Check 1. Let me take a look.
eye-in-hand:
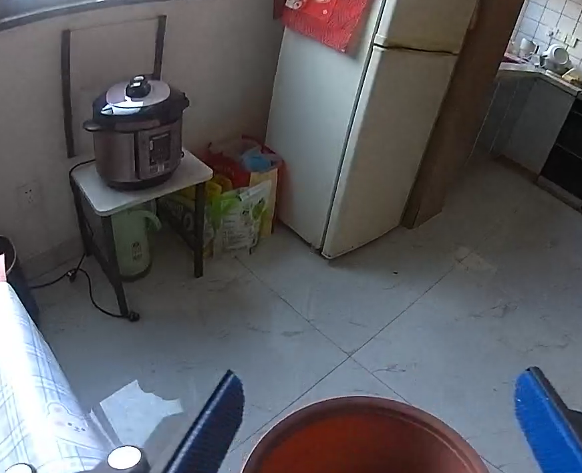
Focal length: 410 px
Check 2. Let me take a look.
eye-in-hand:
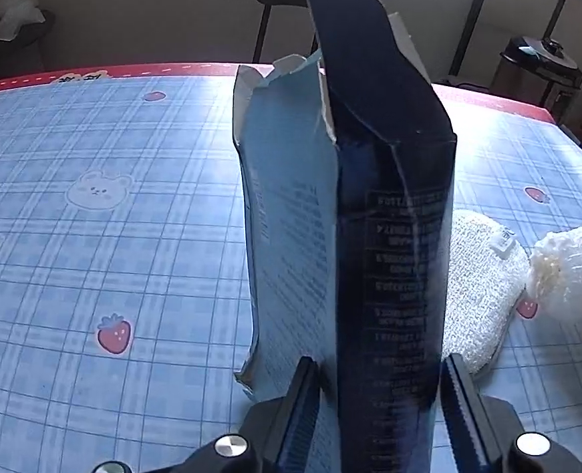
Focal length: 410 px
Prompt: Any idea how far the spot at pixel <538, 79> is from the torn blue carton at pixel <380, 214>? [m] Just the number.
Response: 1.22

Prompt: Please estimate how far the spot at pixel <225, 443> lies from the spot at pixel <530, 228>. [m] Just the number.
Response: 0.35

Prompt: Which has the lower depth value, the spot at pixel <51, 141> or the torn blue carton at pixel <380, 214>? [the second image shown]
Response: torn blue carton at pixel <380, 214>

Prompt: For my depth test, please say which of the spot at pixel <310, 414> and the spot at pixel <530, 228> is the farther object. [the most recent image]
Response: spot at pixel <530, 228>

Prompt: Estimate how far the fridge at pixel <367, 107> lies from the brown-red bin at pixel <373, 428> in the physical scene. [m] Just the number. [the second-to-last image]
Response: 1.04

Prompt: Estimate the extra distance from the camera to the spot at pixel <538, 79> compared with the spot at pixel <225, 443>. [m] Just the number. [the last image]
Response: 0.91

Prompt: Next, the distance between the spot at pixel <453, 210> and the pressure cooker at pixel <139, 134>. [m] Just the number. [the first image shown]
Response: 1.67

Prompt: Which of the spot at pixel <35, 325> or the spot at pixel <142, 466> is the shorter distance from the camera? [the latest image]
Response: spot at pixel <142, 466>

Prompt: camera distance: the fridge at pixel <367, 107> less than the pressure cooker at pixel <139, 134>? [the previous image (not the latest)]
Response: Nope.

